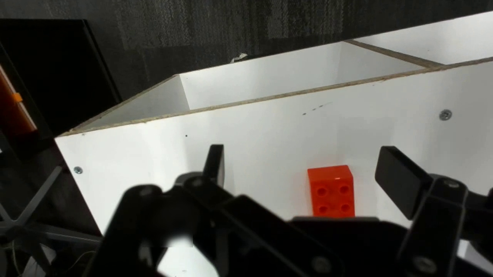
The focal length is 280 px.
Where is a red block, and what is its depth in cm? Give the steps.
Position in the image: (332, 191)
Opposite edges: (310, 194), (353, 190)
Apparent size = sqrt((353 - 310)**2 + (194 - 190)**2) = 43 px
Physical size ~ 3.2 cm
Depth = focal length * physical size / apparent size = 280 * 3.2 / 43 = 20.8 cm
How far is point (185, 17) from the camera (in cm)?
107.0
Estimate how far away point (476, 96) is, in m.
0.20
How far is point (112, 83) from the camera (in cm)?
114.8
